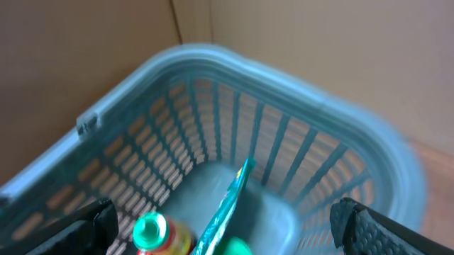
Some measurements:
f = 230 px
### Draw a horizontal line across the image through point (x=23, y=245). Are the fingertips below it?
No.

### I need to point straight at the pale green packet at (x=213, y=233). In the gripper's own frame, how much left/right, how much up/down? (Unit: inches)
To center the pale green packet at (x=213, y=233) on the tool axis, the gripper moves 0.6 in left and 6.6 in down.

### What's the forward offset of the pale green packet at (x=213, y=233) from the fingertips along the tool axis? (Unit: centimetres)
Still 12.5 cm.

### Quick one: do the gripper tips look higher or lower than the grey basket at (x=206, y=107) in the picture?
The gripper tips are lower in the picture.

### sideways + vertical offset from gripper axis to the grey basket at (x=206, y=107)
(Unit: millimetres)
To center the grey basket at (x=206, y=107) on the tool axis, the gripper moves 32 mm left and 52 mm down.

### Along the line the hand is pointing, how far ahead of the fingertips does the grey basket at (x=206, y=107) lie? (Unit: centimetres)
25.3 cm more.

